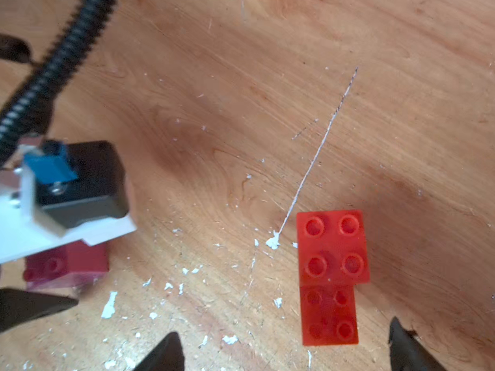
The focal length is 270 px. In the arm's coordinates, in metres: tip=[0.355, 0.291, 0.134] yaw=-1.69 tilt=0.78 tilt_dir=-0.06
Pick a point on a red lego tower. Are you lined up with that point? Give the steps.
Red lego tower: pixel (332, 257)
Going straight down, the gripper lands at: (297, 312)
Offset right in the image ≈ 0.019 m
Offset up in the image ≈ 0.030 m
Image right, in the arm's axes = (cos(yaw), sin(yaw)) = (cos(-1.69), sin(-1.69)) = (-0.119, -0.993)
Image up, in the arm's axes = (-sin(yaw), cos(yaw)) = (0.993, -0.119)
Move = offset right × image right + offset up × image up = 0.019 × (-0.119, -0.993) + 0.030 × (0.993, -0.119) = (0.028, -0.022) m
Target = tip + move = (0.355, 0.291) + (0.028, -0.022) = (0.383, 0.269) m
Distance to move = √(0.028² + (-0.022)²) = 0.036 m
Lined up (within 0.02 m)? 0.036 ≥ 0.02, so no
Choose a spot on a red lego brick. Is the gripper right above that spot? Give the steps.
Red lego brick: pixel (72, 264)
Going straight down, the gripper lands at: (297, 312)
Offset right in the image ≈ -0.161 m
Offset up in the image ≈ 0.031 m
Image right, in the arm's axes = (cos(yaw), sin(yaw)) = (cos(-1.69), sin(-1.69)) = (-0.119, -0.993)
Image up, in the arm's axes = (-sin(yaw), cos(yaw)) = (0.993, -0.119)
Move = offset right × image right + offset up × image up = -0.161 × (-0.119, -0.993) + 0.031 × (0.993, -0.119) = (0.050, 0.156) m
Target = tip + move = (0.355, 0.291) + (0.050, 0.156) = (0.405, 0.447) m
Distance to move = √(0.050² + 0.156²) = 0.164 m
Lined up (within 0.02 m)? 0.164 ≥ 0.02, so no
